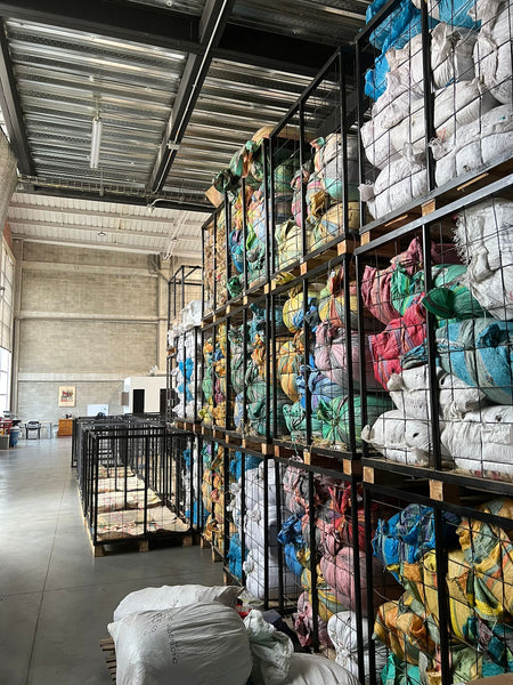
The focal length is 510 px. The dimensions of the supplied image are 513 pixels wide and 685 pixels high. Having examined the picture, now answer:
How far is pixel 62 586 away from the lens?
5156 millimetres

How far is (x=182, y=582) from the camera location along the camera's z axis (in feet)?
17.0

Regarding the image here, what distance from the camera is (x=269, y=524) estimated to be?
429 cm

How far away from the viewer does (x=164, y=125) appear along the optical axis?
21.5ft

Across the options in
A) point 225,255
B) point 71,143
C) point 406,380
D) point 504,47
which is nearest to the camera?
point 504,47

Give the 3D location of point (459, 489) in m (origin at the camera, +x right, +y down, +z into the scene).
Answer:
(0.96, 0.69, 2.41)

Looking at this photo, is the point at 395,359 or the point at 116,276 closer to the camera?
the point at 395,359

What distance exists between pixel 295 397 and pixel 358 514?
3.89 feet

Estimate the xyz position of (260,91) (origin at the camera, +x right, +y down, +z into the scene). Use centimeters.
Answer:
(5, -290, 593)

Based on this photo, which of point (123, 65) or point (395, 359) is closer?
point (395, 359)

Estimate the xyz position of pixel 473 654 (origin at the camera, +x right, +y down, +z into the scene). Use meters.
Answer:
(0.97, 1.40, 2.30)

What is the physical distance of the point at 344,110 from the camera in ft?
10.6

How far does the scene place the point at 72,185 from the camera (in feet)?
26.9

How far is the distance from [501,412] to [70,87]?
5.77 m

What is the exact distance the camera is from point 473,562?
7.41 feet

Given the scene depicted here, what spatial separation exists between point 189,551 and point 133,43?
5.67 meters

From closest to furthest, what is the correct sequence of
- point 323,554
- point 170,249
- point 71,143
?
point 323,554 → point 71,143 → point 170,249

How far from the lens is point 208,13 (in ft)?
14.9

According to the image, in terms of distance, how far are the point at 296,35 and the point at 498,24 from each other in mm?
3518

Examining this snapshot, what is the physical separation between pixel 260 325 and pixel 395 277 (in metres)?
1.93

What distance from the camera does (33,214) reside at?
2067 cm

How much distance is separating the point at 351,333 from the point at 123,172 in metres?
5.74

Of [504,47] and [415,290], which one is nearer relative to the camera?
[504,47]
